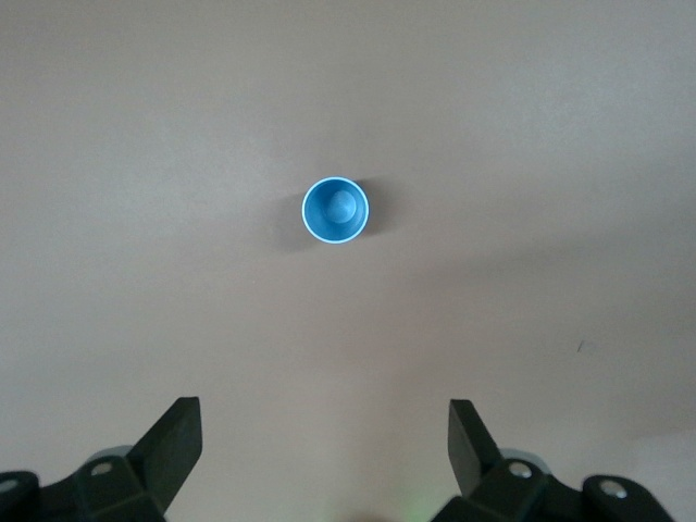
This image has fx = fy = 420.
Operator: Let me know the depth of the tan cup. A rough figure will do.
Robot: no tan cup in view
Operator: what depth is the surface at x=675, y=38 at
A rough figure will do.
Robot: about 0.55 m
Operator: Locate a single blue cup with one point.
Robot: x=335, y=209
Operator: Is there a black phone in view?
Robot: no
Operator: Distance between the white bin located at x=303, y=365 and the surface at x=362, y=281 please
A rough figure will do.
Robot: no white bin in this image
